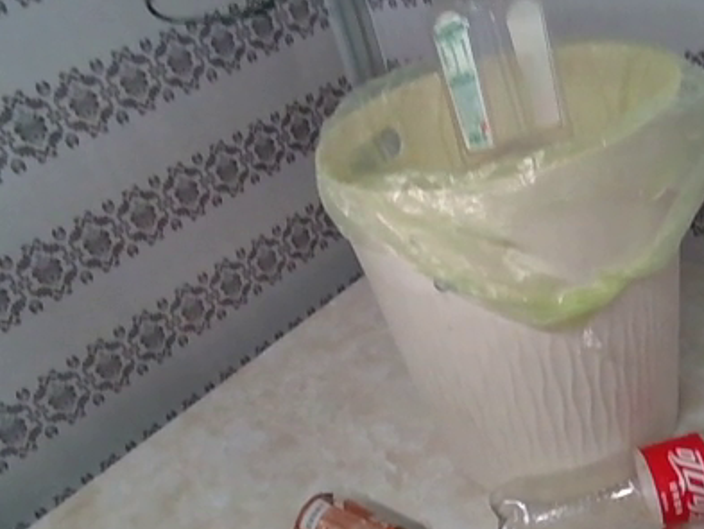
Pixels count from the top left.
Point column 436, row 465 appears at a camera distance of 63 cm.
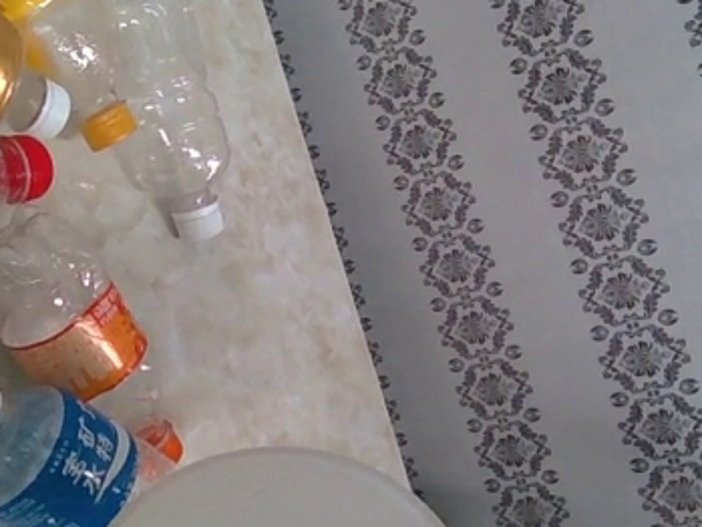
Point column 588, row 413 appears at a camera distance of 71 cm.
